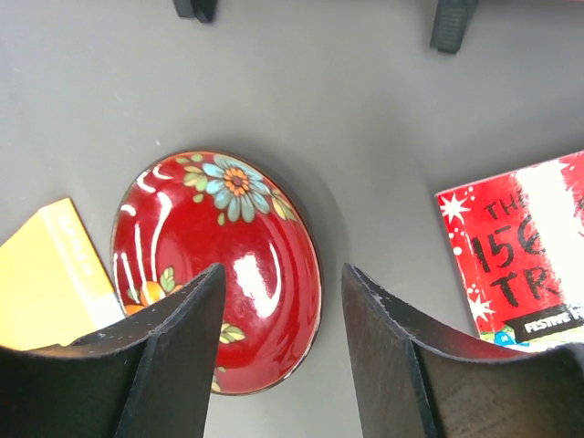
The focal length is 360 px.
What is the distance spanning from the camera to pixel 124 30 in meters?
0.245

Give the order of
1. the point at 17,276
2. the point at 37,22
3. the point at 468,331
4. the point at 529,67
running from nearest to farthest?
the point at 529,67 < the point at 468,331 < the point at 37,22 < the point at 17,276

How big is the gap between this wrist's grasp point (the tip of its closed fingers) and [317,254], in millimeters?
49

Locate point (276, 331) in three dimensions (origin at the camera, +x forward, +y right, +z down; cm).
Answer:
(21.7, -0.9, 6.7)

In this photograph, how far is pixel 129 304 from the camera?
25.8 cm

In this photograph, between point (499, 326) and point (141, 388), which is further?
point (499, 326)

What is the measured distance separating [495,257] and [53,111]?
1.071ft

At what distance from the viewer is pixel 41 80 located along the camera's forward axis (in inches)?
11.19

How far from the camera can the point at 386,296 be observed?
10.6 cm

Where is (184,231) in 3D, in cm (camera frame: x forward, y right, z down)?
(23.8, -7.1, 0.6)

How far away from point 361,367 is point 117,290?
8.43 inches

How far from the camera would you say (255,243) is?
0.217 metres

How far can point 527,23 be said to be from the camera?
158 millimetres

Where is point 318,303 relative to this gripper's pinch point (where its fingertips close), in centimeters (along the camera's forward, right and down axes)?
(4.7, 1.9, 2.4)

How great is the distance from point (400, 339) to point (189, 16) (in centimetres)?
21.2

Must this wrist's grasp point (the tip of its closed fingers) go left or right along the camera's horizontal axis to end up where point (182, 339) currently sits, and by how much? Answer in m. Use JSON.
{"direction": "left", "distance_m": 0.023}

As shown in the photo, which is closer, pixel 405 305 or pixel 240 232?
pixel 405 305

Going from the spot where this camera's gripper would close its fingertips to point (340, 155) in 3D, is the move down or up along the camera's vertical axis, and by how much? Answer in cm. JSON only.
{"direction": "up", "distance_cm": 5.7}

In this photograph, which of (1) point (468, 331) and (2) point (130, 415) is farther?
(1) point (468, 331)

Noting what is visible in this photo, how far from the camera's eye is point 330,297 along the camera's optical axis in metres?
0.213

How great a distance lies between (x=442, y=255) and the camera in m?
0.185

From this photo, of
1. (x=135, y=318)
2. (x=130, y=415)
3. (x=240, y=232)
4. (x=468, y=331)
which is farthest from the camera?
(x=240, y=232)

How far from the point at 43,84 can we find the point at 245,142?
19.2 cm

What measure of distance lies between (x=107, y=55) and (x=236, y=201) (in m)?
0.150

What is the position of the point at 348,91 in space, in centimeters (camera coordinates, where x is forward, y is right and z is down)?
(19.3, 3.0, -7.0)

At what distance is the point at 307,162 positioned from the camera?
20.7cm

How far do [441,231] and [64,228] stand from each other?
27.7 centimetres
